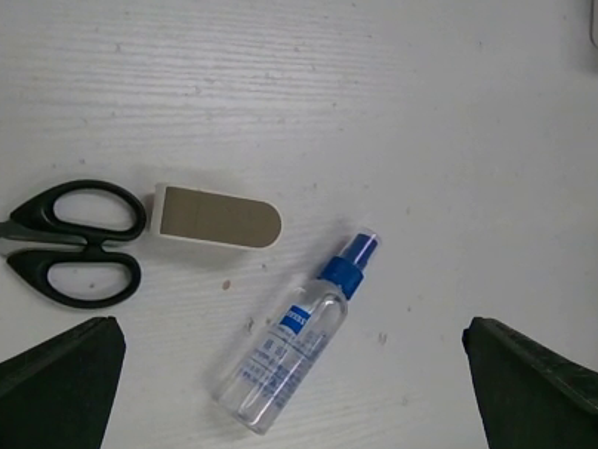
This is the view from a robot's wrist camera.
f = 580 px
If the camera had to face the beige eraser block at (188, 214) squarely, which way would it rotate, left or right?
Left
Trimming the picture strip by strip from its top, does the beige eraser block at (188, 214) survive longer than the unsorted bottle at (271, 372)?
No
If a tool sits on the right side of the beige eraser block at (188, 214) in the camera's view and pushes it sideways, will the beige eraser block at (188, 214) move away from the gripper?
Yes
